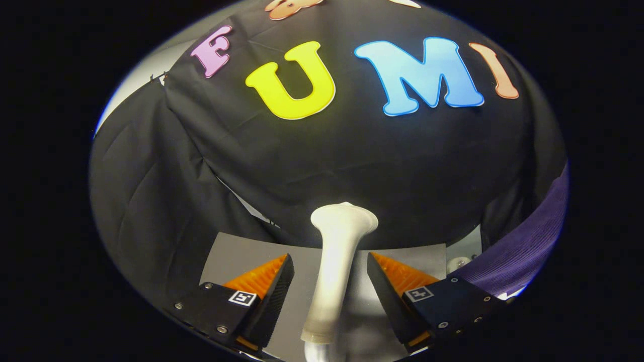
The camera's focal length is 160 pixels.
Seen from the camera, which is farther off, the spot at (272, 201) or the grey tabletop at pixel (236, 251)?
Answer:
the spot at (272, 201)
Which is the closer of the two, the spot at (321, 183) or the spot at (443, 135)?
Answer:
the spot at (443, 135)
Tell which is farther away: the spot at (407, 145) or the spot at (349, 82).
Answer:
the spot at (407, 145)
whether the spot at (464, 207) is farther from the viewer than the spot at (297, 96)
Answer:
yes
